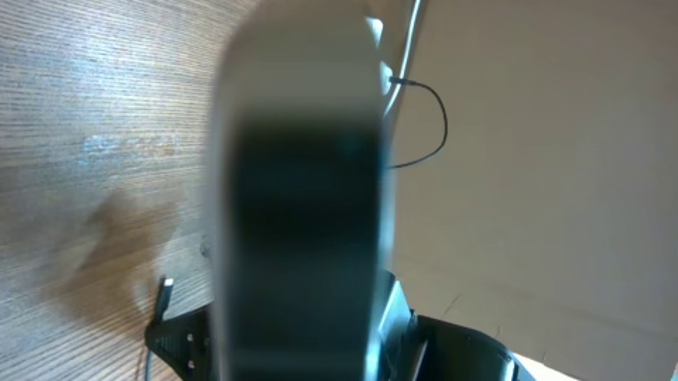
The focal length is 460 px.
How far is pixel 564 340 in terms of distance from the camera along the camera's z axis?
100.9 centimetres

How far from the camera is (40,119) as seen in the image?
0.760 ft

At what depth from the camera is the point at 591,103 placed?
91.6 centimetres

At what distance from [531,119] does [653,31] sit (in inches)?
9.86

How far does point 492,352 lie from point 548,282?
0.780m

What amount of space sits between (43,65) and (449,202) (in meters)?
0.898

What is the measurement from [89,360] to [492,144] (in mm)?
855

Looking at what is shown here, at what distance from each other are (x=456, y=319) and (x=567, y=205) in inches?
13.44

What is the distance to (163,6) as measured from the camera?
289 millimetres

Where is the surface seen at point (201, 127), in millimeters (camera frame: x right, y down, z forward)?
(-114, -52, 368)

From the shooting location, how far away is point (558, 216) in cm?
97.2

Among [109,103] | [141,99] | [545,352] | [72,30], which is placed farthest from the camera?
[545,352]

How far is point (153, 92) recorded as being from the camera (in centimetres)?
30.4

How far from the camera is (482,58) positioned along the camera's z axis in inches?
37.47

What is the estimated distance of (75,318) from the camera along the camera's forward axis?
0.300 m

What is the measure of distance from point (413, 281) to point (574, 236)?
34.7 cm

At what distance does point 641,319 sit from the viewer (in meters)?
0.964

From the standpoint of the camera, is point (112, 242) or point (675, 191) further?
point (675, 191)

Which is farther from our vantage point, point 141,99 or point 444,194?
point 444,194

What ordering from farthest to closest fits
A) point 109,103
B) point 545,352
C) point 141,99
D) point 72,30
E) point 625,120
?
point 545,352, point 625,120, point 141,99, point 109,103, point 72,30

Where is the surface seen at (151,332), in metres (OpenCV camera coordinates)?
(-0.157, 0.119, 0.375)

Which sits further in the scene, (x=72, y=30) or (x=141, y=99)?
(x=141, y=99)

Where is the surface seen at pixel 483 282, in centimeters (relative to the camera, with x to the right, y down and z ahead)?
(31.4, 20.2, 103.3)
